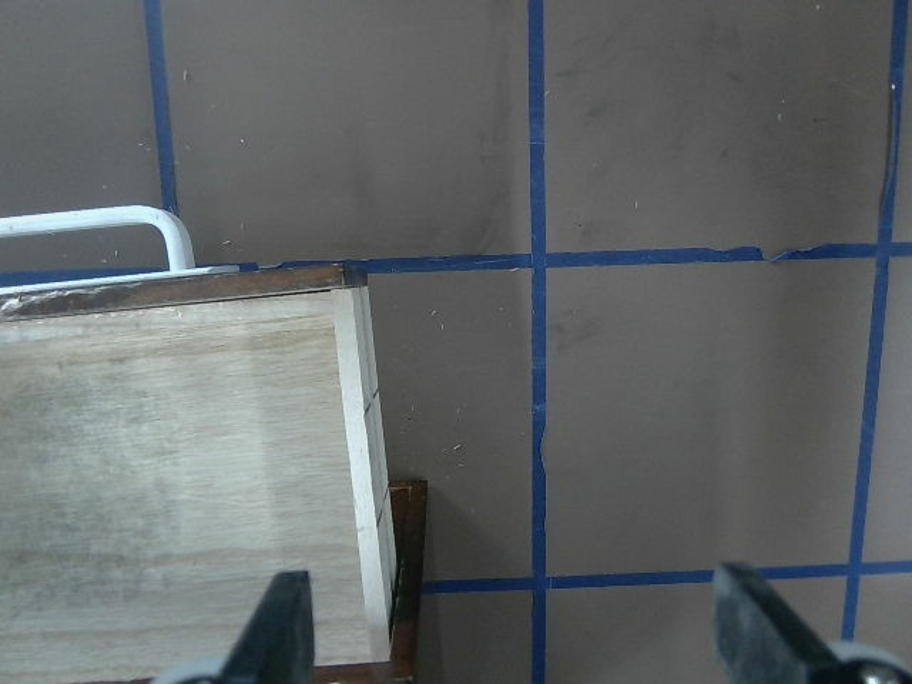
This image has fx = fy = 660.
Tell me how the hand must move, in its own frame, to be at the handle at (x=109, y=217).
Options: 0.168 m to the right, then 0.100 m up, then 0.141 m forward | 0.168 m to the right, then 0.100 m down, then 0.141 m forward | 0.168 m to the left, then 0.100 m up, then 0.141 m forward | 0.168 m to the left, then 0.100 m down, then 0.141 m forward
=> 0.168 m to the left, then 0.100 m up, then 0.141 m forward
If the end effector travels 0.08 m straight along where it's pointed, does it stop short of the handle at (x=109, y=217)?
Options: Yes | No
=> Yes
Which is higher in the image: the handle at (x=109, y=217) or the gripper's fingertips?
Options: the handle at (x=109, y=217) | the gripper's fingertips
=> the handle at (x=109, y=217)
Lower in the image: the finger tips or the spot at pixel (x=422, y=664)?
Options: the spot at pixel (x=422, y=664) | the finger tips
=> the spot at pixel (x=422, y=664)
